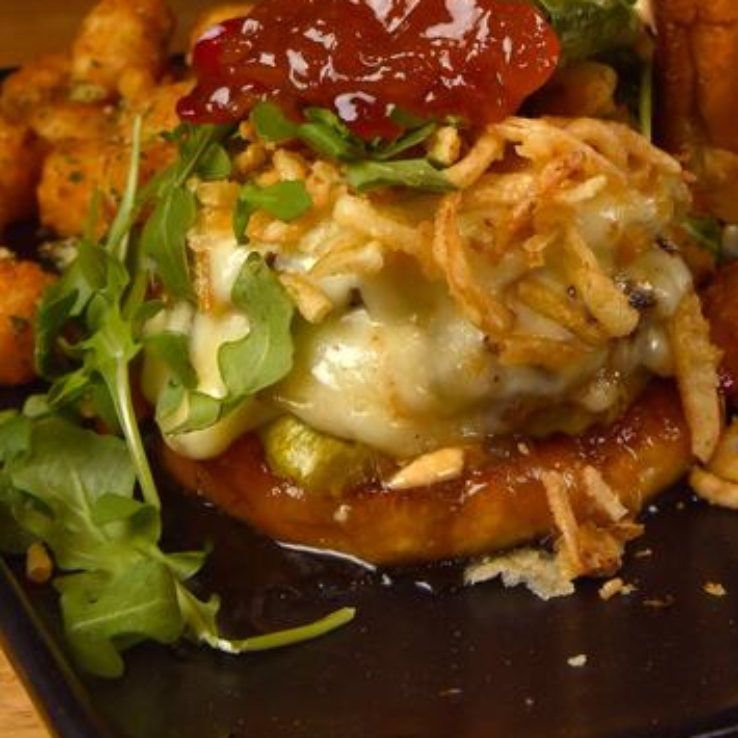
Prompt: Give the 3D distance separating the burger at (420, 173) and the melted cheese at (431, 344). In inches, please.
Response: 1.2 in

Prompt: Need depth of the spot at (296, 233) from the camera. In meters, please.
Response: 0.581 m

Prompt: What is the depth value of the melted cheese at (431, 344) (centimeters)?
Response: 57.6 cm

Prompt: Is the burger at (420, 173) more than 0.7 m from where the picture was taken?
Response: no

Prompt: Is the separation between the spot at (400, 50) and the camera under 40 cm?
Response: no

